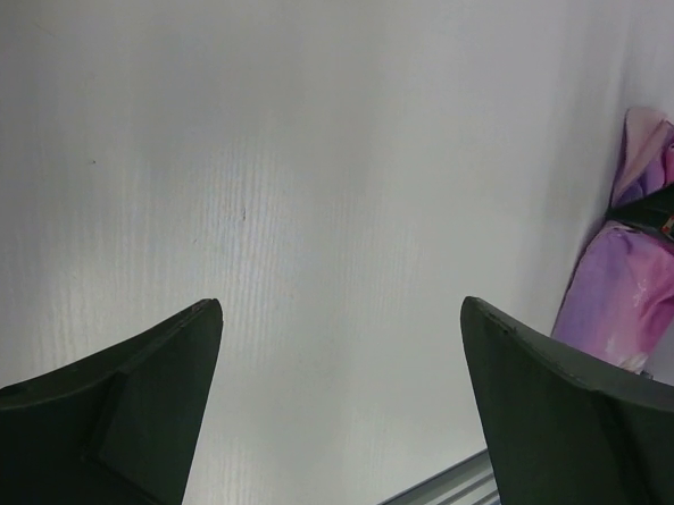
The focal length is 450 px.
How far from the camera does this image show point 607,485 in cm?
6.7

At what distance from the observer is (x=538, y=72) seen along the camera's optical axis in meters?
0.41

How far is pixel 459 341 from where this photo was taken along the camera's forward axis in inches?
16.53

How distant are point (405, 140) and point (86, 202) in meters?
0.21

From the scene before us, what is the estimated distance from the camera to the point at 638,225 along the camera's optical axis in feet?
1.64

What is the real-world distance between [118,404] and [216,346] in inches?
2.45

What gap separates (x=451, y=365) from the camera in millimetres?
422

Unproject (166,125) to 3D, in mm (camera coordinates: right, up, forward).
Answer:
(-89, 66, 230)

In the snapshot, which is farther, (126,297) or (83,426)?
(126,297)

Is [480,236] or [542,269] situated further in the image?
[542,269]

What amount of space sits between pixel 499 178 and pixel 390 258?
0.470ft

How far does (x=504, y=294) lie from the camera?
449 millimetres

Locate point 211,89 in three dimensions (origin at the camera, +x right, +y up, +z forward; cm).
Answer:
(-6.8, 8.9, 24.0)

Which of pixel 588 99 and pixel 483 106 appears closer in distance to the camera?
pixel 483 106

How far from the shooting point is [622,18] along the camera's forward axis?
1.558 feet

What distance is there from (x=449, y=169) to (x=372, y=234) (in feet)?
0.30

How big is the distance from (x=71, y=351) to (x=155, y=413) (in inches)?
6.36

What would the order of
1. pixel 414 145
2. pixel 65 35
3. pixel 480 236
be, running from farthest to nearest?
pixel 480 236, pixel 414 145, pixel 65 35

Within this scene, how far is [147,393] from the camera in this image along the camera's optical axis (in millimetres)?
93

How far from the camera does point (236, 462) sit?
0.986 ft

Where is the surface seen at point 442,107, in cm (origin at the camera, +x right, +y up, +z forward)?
(8.2, 11.3, 34.4)

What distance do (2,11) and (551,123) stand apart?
0.43 metres

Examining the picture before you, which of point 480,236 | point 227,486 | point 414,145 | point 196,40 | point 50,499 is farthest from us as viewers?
point 480,236
